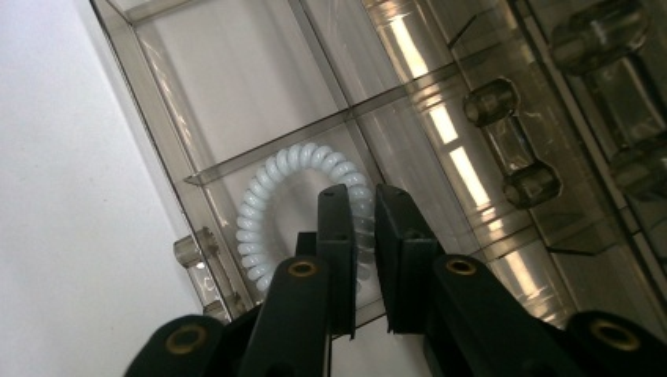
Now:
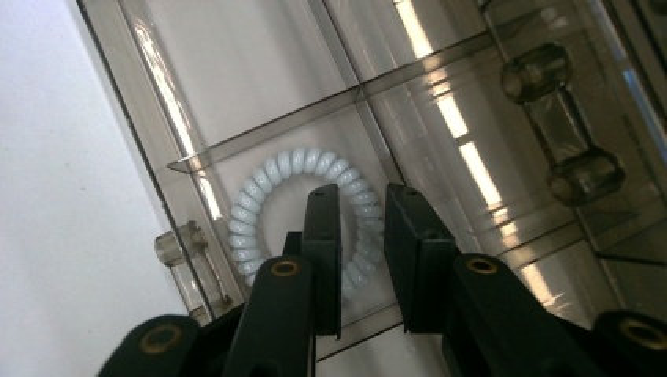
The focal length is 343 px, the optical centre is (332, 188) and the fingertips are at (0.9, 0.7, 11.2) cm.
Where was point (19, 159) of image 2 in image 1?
[48, 175]
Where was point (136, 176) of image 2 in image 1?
[152, 188]
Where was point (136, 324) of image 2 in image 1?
[159, 324]
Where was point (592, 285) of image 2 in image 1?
[547, 274]
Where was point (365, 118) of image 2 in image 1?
[354, 135]
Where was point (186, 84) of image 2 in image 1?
[196, 107]
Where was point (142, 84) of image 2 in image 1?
[158, 108]
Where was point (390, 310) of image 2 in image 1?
[379, 305]
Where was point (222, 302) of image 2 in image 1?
[233, 297]
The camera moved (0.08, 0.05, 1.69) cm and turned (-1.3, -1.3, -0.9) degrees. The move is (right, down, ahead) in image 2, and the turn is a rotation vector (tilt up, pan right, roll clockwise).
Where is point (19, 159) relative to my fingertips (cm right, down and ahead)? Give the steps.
In image 1: (48, 175)
Lens distortion: small
Without the rotation = (48, 175) rotated by (1.3, 1.3, 0.9) degrees = (61, 163)
Shift in x = 61 - 19 = 42 px
Pixels from centre = 61 - 332 = -271 px
Depth = (focal length × move right - pixels from centre × move ahead) / shift = (343 × 0.08 - (-271) × 1.69) / 42 = (27.44 - (-457.99)) / 42 = 485.43 / 42 = 11.6 cm
Right of the camera = (x - centre x) × depth / focal length = (19 - 332) × 11.6 / 343 = -10.6 cm
Down from the camera = (y - centre y) × depth / focal length = (159 - 188) × 11.6 / 343 = -1.0 cm
From the fingertips = (right, down, depth) - fingertips = (-10.6, -1.0, 11.6) - (0.9, 0.7, 11.2) = (-11.5, -1.7, 0.4) cm
Between the fingers? no
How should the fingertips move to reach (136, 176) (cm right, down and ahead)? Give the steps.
In image 1: (152, 188)
Lens distortion: small
Without the rotation = (152, 188) rotated by (1.3, 1.3, 0.9) degrees = (162, 178)
Shift in x = 162 - 136 = 26 px
Pixels from centre = 162 - 332 = -170 px
Depth = (focal length × move right - pixels from centre × move ahead) / shift = (343 × 0.08 - (-170) × 1.69) / 26 = (27.44 - (-287.3)) / 26 = 314.74 / 26 = 12.1 cm
Right of the camera = (x - centre x) × depth / focal length = (136 - 332) × 12.1 / 343 = -6.9 cm
Down from the camera = (y - centre y) × depth / focal length = (176 - 188) × 12.1 / 343 = -0.4 cm
From the fingertips = (right, down, depth) - fingertips = (-6.9, -0.4, 12.1) - (0.9, 0.7, 11.2) = (-7.8, -1.1, 0.9) cm
Between the fingers? no
